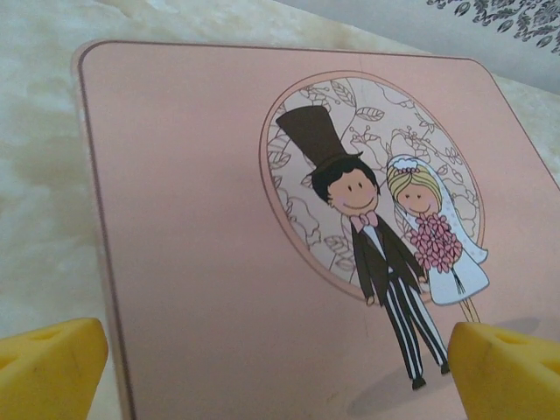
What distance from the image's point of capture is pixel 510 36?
37.5 cm

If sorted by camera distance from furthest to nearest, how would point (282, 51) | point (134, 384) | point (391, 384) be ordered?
point (282, 51) > point (391, 384) > point (134, 384)

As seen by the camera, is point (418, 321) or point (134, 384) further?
point (418, 321)

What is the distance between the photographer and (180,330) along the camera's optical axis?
102mm

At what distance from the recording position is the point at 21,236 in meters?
0.175

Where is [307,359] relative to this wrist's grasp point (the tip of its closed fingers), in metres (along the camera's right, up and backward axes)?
(0.010, -0.013, -0.018)

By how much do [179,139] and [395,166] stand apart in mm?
99

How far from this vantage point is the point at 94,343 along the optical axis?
9.0cm

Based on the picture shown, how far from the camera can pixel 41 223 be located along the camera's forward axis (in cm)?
18.1

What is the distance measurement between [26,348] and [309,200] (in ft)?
0.326

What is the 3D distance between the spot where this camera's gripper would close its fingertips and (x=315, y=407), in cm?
3.2

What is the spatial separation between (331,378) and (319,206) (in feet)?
0.205

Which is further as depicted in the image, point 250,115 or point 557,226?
point 557,226

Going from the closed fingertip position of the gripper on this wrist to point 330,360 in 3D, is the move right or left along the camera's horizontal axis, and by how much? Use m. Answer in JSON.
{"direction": "right", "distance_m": 0.018}

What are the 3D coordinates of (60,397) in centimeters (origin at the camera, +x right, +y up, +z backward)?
(-4.8, -4.2, -7.7)

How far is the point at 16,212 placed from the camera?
0.585 feet

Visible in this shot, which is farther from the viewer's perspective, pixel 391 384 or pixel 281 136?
pixel 281 136

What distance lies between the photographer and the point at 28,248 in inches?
6.85

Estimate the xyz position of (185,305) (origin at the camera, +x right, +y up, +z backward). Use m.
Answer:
(-0.027, -0.028, -0.105)

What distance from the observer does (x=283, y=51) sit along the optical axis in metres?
0.168

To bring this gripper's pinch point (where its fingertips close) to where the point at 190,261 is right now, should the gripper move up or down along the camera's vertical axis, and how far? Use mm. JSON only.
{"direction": "up", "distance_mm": 19}

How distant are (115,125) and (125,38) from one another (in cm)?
15.8

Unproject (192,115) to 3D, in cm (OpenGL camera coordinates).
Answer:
(-3.2, 3.9, -13.6)

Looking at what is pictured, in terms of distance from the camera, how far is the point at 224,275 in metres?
0.113

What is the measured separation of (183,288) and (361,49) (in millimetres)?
315

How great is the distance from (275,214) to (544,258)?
145mm

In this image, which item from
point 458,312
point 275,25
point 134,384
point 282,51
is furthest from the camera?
point 275,25
